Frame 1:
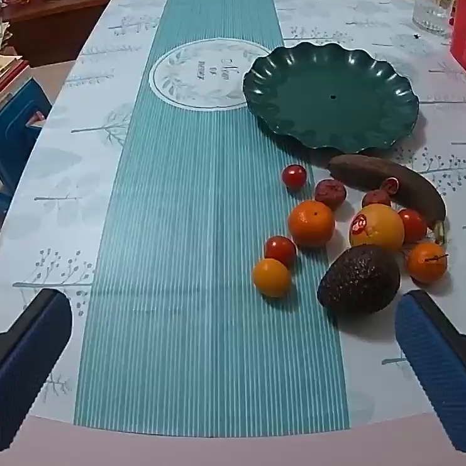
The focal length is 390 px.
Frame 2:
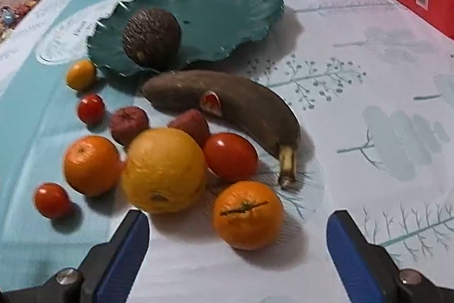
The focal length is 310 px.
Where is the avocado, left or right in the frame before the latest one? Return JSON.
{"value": "right"}

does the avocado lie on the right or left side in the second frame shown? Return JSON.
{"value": "left"}

